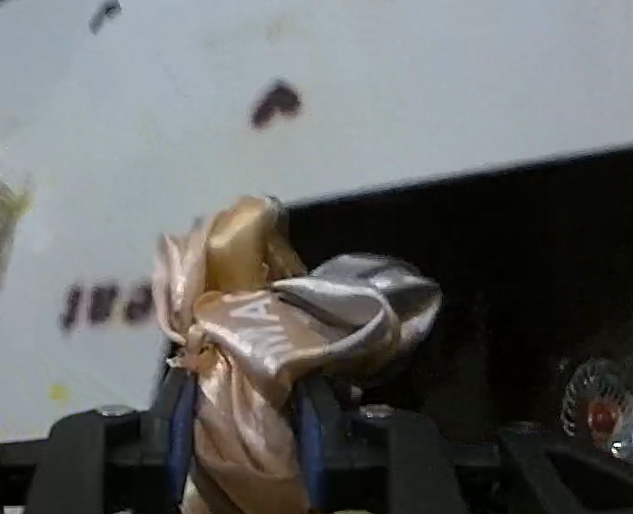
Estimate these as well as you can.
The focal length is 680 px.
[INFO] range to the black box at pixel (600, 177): 15.7 cm
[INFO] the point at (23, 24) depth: 56.1 cm
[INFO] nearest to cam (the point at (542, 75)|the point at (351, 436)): The point at (351, 436)
